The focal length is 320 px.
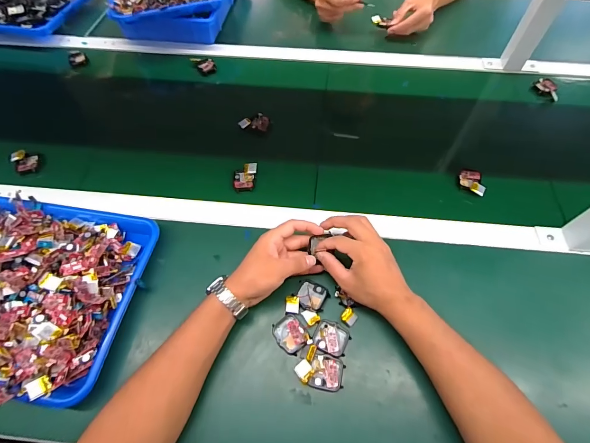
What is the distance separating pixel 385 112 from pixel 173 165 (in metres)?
0.852

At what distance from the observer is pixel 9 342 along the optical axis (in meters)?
0.405

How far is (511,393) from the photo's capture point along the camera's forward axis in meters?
0.335

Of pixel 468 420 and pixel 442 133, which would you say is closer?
pixel 468 420

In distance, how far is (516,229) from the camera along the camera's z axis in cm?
49.5

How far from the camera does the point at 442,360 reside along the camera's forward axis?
1.183ft

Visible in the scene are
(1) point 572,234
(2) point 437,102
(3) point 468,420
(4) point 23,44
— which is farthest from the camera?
(2) point 437,102

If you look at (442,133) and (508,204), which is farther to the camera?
(442,133)

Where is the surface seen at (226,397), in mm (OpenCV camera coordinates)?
(-81, 211, 401)

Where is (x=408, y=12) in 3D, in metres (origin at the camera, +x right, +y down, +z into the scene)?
(0.259, -0.476, 0.700)

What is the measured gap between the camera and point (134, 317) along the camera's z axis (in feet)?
1.492

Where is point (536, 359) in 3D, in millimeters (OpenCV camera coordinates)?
(315, 180, 416)

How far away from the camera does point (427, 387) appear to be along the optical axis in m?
0.392

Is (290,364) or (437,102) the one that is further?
(437,102)

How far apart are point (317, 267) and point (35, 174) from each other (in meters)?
0.533

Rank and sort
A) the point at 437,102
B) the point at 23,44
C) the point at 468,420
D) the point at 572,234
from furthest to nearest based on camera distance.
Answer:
1. the point at 437,102
2. the point at 23,44
3. the point at 572,234
4. the point at 468,420

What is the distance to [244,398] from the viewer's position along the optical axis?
1.319 feet

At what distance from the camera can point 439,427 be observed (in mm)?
371

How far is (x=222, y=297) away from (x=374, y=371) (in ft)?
0.698

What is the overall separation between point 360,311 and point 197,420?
0.235 m

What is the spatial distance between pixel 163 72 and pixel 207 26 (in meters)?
0.174

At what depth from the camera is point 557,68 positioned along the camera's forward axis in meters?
0.638

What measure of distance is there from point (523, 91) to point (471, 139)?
0.501 feet
